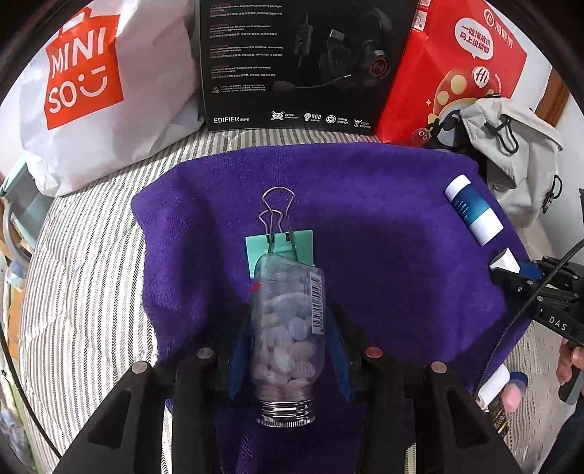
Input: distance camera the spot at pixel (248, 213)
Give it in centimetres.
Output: around 15.9 cm
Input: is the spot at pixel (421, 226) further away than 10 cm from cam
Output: yes
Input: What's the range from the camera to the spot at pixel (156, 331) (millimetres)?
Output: around 77 mm
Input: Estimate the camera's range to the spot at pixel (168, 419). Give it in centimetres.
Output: around 9.0 cm
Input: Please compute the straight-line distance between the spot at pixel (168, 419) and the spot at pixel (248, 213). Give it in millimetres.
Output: around 150 mm
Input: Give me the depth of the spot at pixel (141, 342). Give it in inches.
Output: around 4.5 in
